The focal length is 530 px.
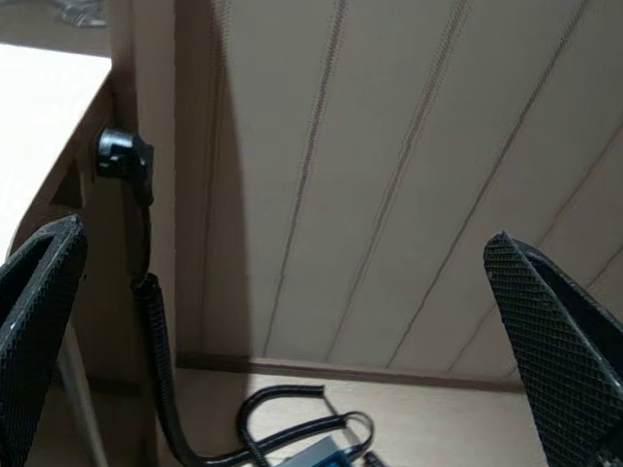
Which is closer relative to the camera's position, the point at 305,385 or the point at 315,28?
the point at 315,28

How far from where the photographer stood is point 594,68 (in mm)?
667

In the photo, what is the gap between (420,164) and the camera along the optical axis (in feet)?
2.470

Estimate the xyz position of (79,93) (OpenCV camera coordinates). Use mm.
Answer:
(-154, -93, 338)

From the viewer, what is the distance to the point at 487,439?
1115 mm

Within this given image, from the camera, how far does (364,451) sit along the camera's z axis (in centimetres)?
105.3

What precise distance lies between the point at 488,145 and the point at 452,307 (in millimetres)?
364

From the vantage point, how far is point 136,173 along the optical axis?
0.391 m

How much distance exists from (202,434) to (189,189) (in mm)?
521

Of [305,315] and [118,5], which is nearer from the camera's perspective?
[118,5]

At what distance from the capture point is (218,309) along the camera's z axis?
0.991 metres

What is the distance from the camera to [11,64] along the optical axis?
13.54 inches

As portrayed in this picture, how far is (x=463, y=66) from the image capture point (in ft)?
2.149

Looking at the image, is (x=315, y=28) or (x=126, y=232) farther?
(x=315, y=28)

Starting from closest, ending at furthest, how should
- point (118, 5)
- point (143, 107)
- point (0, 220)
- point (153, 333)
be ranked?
point (0, 220) < point (118, 5) < point (143, 107) < point (153, 333)

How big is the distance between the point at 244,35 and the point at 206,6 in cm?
5.3

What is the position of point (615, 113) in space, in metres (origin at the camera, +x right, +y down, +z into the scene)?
(0.373, -0.148, 0.711)

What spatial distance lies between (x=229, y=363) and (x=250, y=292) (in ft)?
0.790

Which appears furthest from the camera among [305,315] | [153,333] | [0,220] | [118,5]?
[305,315]

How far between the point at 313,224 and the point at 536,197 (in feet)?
1.054

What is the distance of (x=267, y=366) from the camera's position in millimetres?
1130

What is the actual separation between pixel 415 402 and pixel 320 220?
21.45 inches

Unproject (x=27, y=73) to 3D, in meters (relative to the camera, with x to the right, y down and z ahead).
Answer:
(-0.193, -0.109, 0.340)
